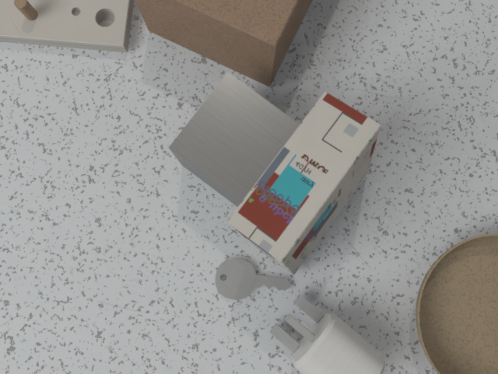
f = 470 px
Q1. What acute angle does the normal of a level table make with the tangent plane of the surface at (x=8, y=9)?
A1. 90°

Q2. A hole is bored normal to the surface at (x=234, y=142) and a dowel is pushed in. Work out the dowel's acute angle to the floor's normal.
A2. 0°

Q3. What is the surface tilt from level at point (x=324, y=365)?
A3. 6°

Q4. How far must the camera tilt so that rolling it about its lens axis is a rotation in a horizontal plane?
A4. 8°

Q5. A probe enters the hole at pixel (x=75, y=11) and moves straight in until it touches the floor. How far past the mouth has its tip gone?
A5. 0.3 cm

